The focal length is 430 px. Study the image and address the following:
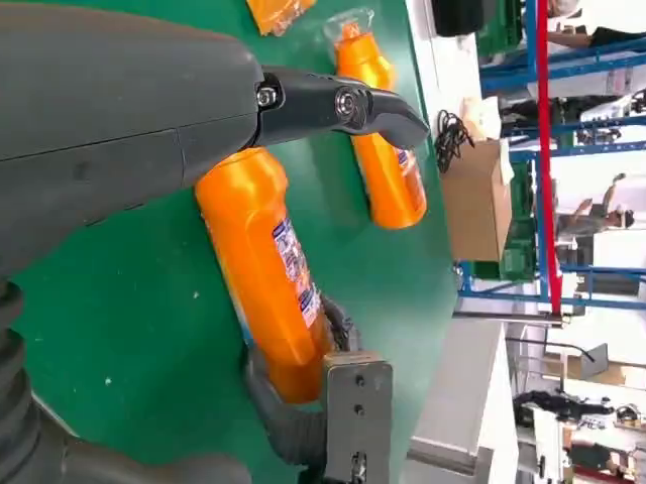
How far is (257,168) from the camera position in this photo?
0.327m

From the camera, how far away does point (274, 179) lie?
0.335 meters

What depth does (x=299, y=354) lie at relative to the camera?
14.89 inches

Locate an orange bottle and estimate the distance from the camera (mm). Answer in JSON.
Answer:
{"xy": [271, 262], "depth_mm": 348}

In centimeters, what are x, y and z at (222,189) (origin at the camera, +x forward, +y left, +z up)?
(32.1, 7.5, 3.9)

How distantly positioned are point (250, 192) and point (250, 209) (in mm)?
13

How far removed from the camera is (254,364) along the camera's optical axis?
1.275ft

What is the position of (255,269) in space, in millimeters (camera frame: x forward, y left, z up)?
(347, 54, -22)

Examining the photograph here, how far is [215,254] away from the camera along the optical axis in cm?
39.3

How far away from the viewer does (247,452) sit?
0.433 m

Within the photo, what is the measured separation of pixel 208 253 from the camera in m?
0.386

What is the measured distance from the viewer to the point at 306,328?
0.378 metres
